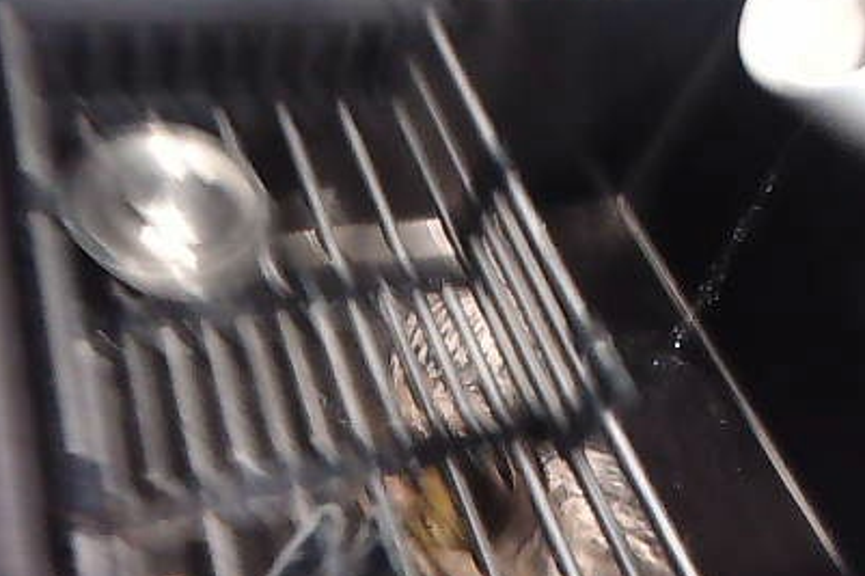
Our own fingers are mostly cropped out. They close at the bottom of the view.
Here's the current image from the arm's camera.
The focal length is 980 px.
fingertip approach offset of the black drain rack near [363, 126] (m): 0.393
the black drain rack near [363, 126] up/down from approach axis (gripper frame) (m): down 0.154
